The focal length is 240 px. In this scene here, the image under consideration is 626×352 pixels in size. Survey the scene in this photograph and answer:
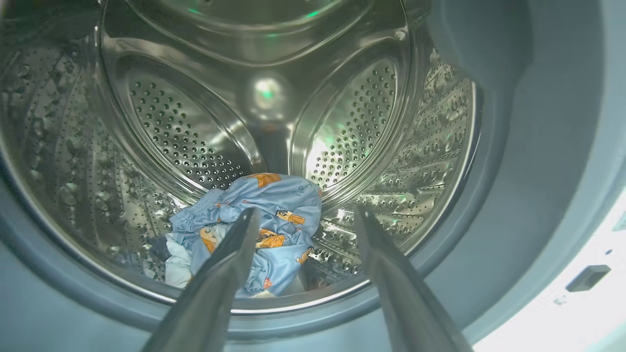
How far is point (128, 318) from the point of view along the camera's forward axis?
0.600 ft

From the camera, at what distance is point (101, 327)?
16.7 centimetres

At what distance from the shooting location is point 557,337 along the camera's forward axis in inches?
5.69

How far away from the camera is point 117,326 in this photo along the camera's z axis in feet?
0.58

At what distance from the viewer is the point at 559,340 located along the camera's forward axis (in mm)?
147
